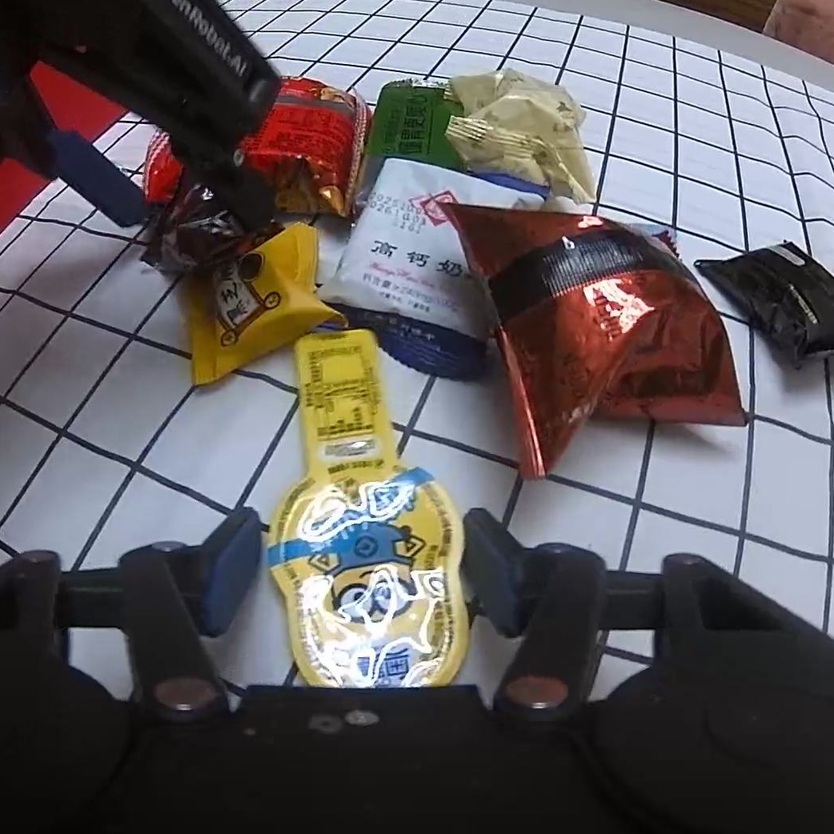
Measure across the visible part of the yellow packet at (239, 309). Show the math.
Real size ~ 5.2 cm
Opposite edges: (187, 335), (315, 274)
Size in the image = sqrt((315 - 187)**2 + (335 - 274)**2) = 142 px
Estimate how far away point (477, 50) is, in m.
0.357
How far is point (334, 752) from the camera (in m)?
0.048
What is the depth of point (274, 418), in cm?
19.9
